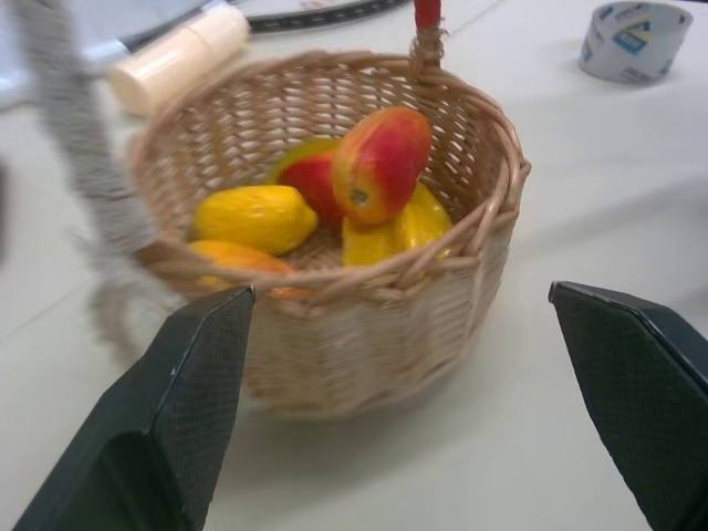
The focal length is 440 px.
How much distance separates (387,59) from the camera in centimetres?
25.5

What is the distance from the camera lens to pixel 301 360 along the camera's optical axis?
0.511ft

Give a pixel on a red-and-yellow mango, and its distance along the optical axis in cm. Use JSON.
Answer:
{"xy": [378, 165], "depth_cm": 21.8}

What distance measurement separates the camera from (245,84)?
27.5 centimetres

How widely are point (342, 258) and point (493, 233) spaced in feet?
0.404

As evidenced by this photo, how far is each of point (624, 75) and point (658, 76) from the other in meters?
0.029

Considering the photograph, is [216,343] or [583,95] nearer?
[216,343]

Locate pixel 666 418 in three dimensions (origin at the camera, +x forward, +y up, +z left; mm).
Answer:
(65, -23, -48)

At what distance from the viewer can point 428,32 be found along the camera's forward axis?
0.736 feet

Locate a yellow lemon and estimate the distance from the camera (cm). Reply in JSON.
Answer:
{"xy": [256, 217], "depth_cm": 25.7}

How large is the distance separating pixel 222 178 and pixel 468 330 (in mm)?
189

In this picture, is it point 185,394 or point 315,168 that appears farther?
point 315,168

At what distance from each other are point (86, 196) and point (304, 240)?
6.00 inches

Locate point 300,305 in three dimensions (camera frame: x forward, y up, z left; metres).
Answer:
(0.138, -0.012, 0.017)

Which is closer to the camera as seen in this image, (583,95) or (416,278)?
(416,278)

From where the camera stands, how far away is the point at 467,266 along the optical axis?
6.10 inches

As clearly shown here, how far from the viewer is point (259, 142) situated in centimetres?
29.8

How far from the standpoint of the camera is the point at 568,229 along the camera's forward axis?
294 millimetres

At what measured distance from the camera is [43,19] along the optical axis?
3.93 inches
